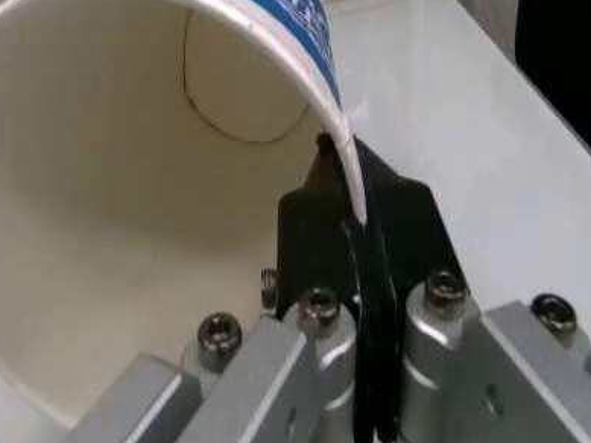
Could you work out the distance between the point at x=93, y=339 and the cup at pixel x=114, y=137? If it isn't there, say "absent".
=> approx. 4.9 cm
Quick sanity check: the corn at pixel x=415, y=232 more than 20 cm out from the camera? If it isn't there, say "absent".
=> absent
